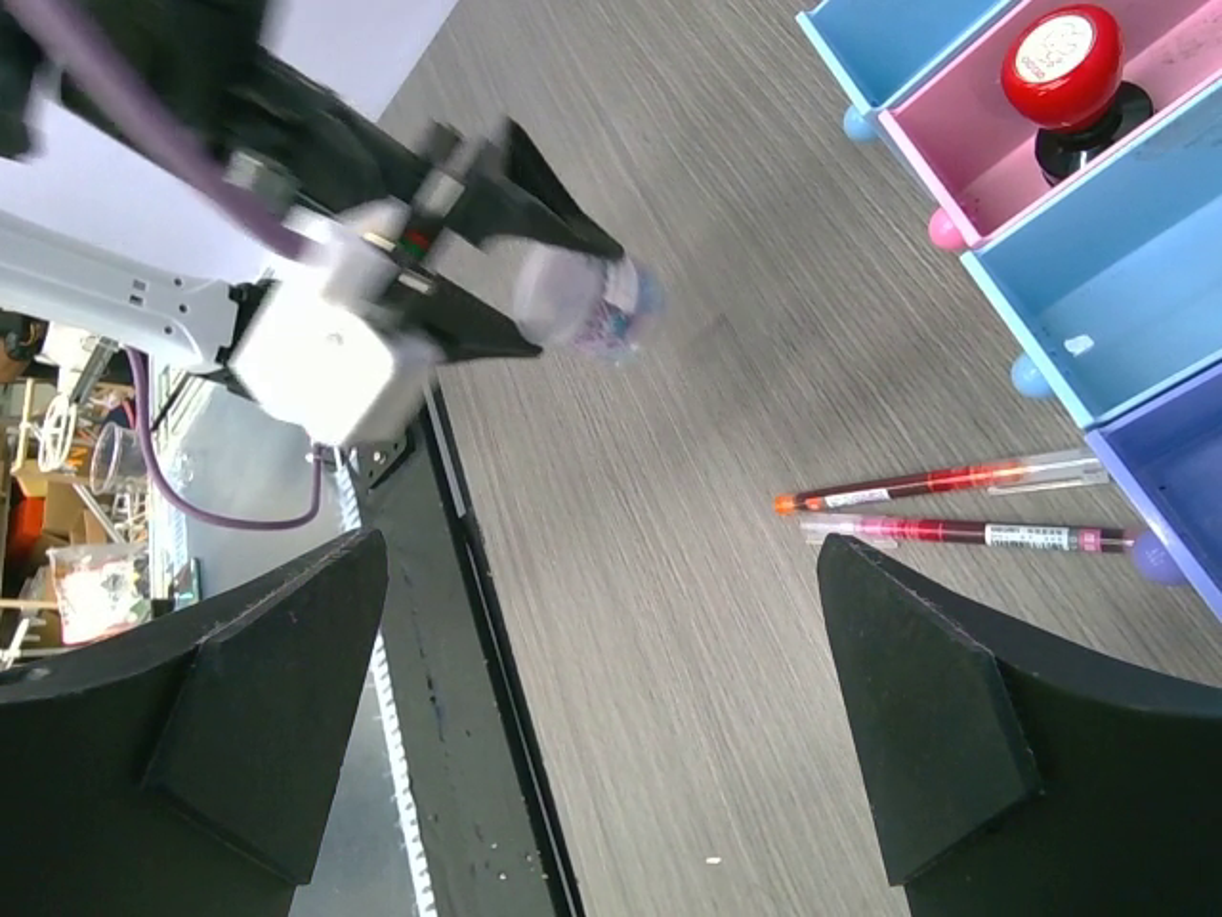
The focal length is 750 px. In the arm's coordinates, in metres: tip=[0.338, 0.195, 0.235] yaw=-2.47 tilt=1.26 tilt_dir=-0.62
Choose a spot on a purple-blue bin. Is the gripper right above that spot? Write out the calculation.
Purple-blue bin: pixel (1159, 449)
Going straight down, the gripper lands at: (947, 613)
Offset right in the image ≈ 0.084 m
Offset up in the image ≈ 0.052 m
Image right, in the arm's axes = (cos(yaw), sin(yaw)) = (cos(-2.47), sin(-2.47)) = (-0.783, -0.622)
Image up, in the arm's axes = (-sin(yaw), cos(yaw)) = (0.622, -0.783)
Move = offset right × image right + offset up × image up = 0.084 × (-0.783, -0.622) + 0.052 × (0.622, -0.783) = (-0.033, -0.093) m
Target = tip + move = (0.338, 0.195) + (-0.033, -0.093) = (0.305, 0.102) m
Distance to move = √((-0.033)² + (-0.093)²) = 0.099 m
Lined up (within 0.02 m)? 0.099 ≥ 0.02, so no
